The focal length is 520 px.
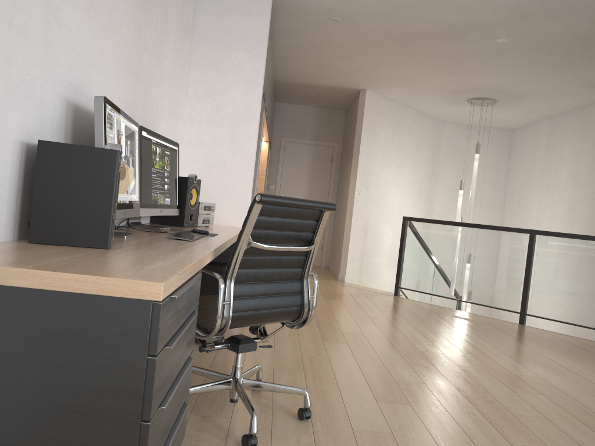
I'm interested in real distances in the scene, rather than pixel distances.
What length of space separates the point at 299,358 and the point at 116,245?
178cm

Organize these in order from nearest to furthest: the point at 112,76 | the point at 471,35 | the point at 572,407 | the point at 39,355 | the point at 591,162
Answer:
the point at 39,355, the point at 112,76, the point at 572,407, the point at 471,35, the point at 591,162

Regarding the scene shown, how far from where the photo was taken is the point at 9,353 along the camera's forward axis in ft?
3.79

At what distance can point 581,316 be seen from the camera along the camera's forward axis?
5036 millimetres

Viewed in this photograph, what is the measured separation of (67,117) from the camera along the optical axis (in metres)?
1.96

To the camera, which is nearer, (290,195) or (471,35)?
(471,35)

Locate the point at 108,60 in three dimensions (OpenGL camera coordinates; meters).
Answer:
(-0.85, 0.74, -2.33)

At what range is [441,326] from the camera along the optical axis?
4.82 meters

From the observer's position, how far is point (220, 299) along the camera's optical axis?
1965 millimetres

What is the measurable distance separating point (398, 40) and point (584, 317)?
3.26 m

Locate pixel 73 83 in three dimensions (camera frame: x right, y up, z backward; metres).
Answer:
(-0.86, 0.54, -1.98)

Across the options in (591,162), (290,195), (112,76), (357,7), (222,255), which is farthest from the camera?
(290,195)

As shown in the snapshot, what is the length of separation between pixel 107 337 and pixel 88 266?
211mm

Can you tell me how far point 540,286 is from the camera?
5.31 m

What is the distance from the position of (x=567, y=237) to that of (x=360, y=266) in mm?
2962

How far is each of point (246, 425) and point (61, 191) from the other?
1.25 metres

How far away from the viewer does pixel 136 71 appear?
277cm

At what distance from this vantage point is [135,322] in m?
1.16

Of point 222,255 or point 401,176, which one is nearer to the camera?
point 222,255

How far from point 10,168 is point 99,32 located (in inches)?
34.6

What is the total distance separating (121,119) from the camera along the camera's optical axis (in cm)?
216

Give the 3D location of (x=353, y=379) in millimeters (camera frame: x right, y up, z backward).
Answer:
(325, -908, -2989)

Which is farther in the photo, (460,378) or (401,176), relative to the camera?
(401,176)
